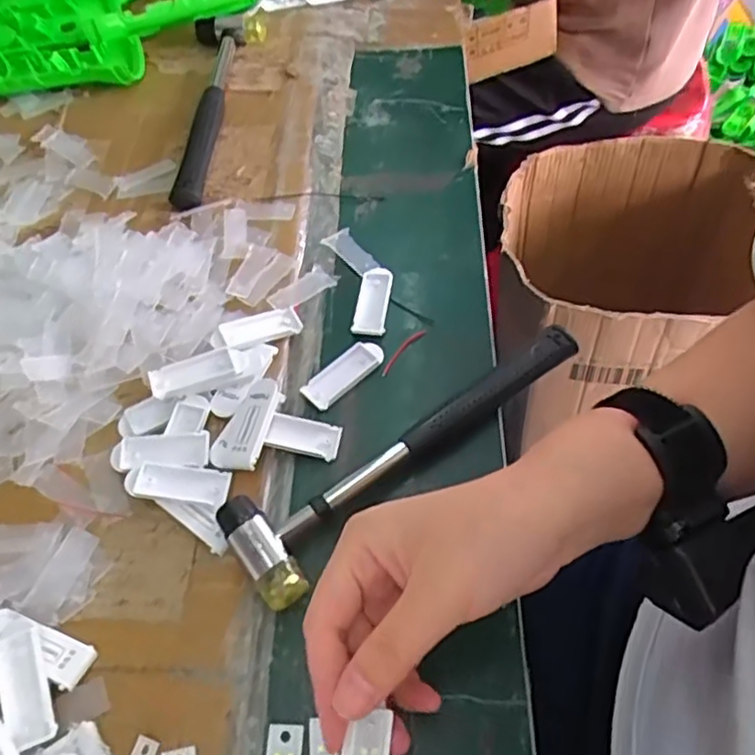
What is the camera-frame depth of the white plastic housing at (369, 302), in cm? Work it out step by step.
Edge pixels: (378, 267), (367, 335)
Actual span across the line of sight ≈ 4.7 cm
Span in pixels = √((378 − 367)² + (335 − 267)²) = 69 px
Focal length ≈ 660 px
Distance = focal length × actual span / span in pixels = 660 × 4.7 / 69 = 45.0 cm
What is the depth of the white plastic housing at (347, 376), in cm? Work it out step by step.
Edge pixels: (309, 401), (377, 345)
Actual span across the line of sight ≈ 5.6 cm
Span in pixels = √((377 − 309)² + (401 − 345)²) = 88 px
Distance = focal length × actual span / span in pixels = 660 × 5.6 / 88 = 42.0 cm
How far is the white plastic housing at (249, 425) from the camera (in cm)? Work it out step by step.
Edge pixels: (264, 378), (231, 470)
Actual span across the line of sight ≈ 5.8 cm
Span in pixels = √((264 − 231)² + (470 − 378)²) = 98 px
Distance = focal length × actual span / span in pixels = 660 × 5.8 / 98 = 39.1 cm
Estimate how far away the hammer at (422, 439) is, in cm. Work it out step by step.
Edge pixels: (256, 589), (555, 327)
Actual span across the line of sight ≈ 22.7 cm
Span in pixels = √((555 − 256)² + (589 − 327)²) = 398 px
Distance = focal length × actual span / span in pixels = 660 × 22.7 / 398 = 37.6 cm
